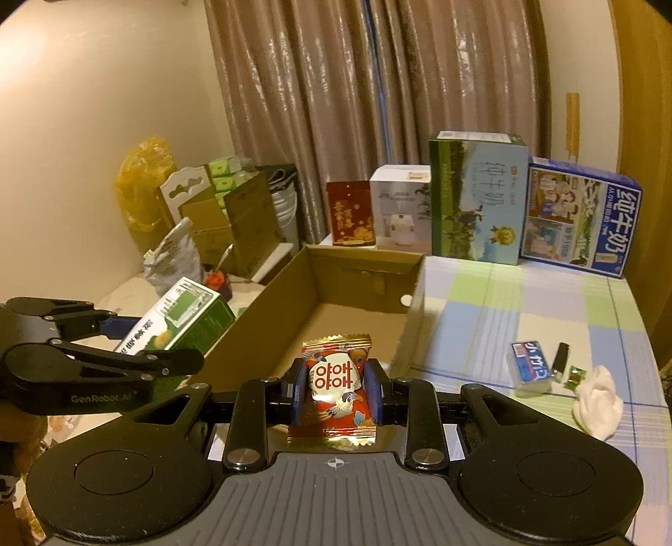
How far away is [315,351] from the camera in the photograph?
0.15 metres

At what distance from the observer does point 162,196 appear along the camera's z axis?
51.14 inches

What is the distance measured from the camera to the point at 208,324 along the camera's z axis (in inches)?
8.51

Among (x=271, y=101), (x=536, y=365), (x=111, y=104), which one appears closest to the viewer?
(x=536, y=365)

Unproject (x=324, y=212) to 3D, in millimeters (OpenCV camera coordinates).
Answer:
(-60, -475, 1866)

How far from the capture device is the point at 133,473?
44 mm

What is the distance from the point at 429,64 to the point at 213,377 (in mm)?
1526

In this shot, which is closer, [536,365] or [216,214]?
[536,365]

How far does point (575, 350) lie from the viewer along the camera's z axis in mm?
412

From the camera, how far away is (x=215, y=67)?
1546 mm

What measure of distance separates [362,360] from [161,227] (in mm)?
1596

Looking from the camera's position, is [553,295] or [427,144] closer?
[553,295]

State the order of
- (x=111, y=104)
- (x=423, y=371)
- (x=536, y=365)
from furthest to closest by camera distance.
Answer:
1. (x=111, y=104)
2. (x=423, y=371)
3. (x=536, y=365)

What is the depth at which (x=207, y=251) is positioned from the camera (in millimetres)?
1301

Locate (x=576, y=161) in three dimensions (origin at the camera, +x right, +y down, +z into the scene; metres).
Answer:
(0.816, -0.440, 0.761)

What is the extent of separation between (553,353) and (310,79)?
5.365 feet

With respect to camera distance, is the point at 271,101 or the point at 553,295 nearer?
the point at 553,295

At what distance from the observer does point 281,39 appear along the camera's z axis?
128.4cm

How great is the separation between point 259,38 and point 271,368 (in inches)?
72.51

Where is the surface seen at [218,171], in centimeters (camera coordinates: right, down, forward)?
(-58.3, -60.5, 143.0)

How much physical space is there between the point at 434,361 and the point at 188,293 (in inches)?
14.87

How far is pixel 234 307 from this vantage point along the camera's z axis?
1.15m

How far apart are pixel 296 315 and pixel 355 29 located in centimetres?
147.9
